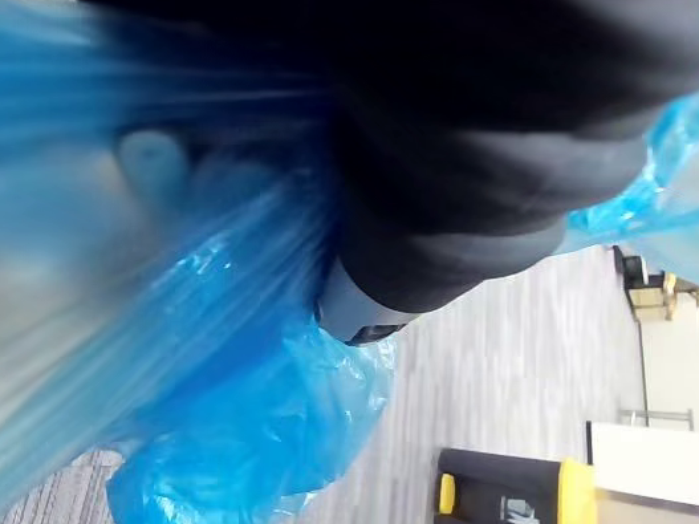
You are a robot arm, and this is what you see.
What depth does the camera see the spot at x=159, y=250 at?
2.6 inches.
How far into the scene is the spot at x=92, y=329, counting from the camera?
2.6 inches.
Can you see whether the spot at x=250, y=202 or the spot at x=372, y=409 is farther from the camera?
The spot at x=372, y=409.
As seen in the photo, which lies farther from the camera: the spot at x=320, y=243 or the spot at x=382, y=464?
The spot at x=382, y=464.
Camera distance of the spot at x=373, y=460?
42.0 inches.
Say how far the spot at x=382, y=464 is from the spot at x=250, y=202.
46.3 inches.
